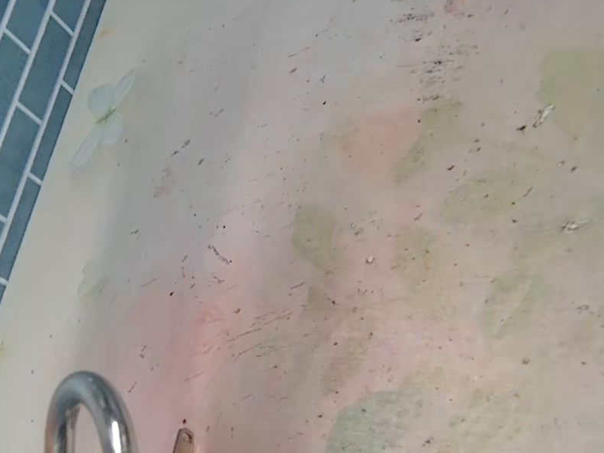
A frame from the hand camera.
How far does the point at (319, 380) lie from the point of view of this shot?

10.9 in.

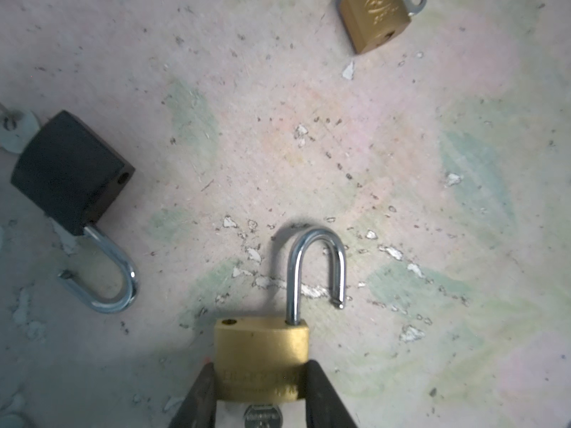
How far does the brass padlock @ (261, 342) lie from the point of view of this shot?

3.2 in.

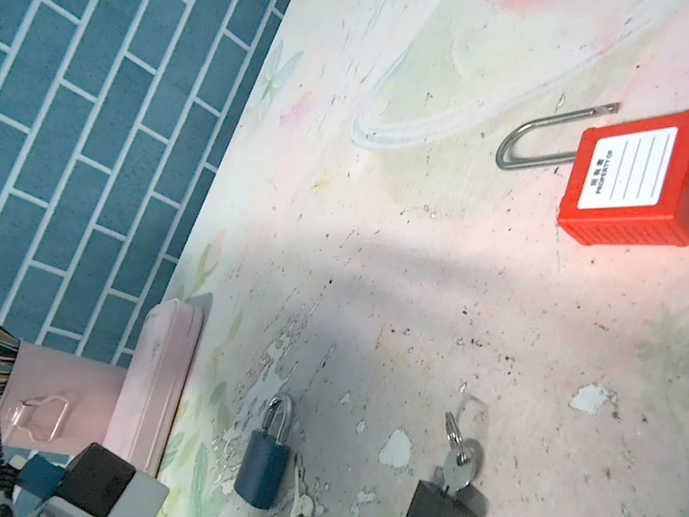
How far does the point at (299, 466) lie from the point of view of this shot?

11.4 in.

